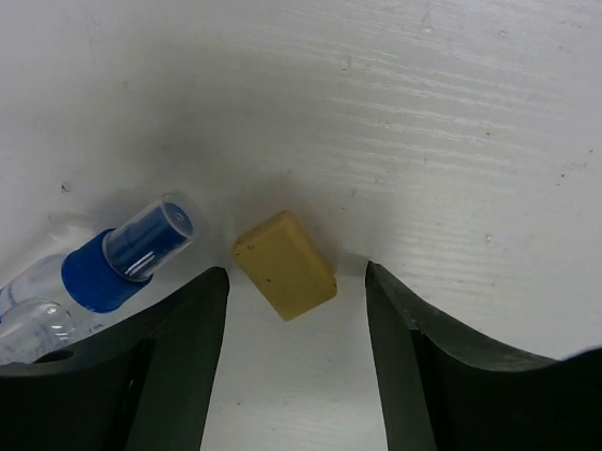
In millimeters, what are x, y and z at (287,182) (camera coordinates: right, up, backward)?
(-5, 14, -140)

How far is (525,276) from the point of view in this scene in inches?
6.03

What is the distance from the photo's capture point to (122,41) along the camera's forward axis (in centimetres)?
12.4

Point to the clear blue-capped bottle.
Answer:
[105, 265]

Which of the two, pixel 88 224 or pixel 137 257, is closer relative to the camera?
pixel 137 257

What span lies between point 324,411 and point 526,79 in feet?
0.484

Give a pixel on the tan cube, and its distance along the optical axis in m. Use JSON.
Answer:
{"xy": [283, 265], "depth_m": 0.139}

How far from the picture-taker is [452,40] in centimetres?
12.1

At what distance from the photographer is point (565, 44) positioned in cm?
12.1

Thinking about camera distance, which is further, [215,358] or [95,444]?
[215,358]

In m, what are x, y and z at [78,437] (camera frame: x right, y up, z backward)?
(-0.031, -0.030, -0.060)

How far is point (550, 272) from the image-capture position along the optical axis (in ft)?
0.500

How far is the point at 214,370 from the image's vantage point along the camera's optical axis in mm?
131

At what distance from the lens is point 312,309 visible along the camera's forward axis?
147mm

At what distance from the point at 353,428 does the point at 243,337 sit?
0.067 m

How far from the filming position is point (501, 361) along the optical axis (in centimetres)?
6.5

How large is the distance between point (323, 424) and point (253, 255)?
9.3 centimetres

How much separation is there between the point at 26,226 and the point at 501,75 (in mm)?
164

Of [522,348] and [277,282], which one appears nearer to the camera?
[277,282]
